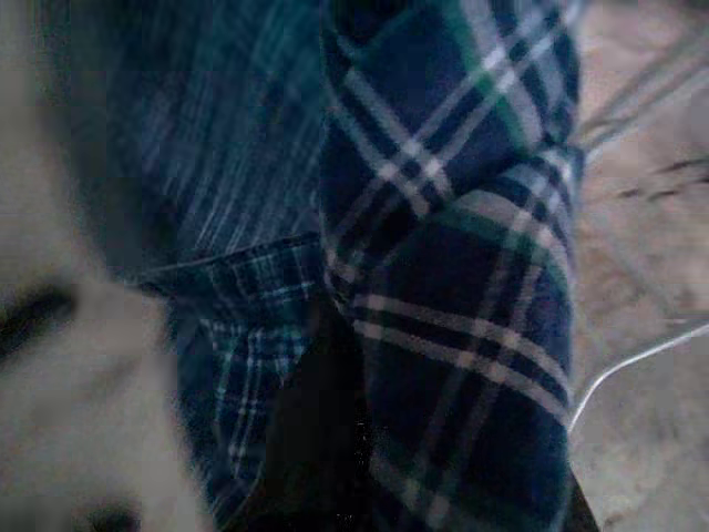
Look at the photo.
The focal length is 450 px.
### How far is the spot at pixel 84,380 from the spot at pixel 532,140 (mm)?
743

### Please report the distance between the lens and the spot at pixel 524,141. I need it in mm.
64

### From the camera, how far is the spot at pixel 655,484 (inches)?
33.3

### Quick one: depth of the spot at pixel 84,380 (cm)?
64.8

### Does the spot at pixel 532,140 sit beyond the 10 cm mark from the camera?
No.

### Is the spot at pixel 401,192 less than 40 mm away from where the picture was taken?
No.

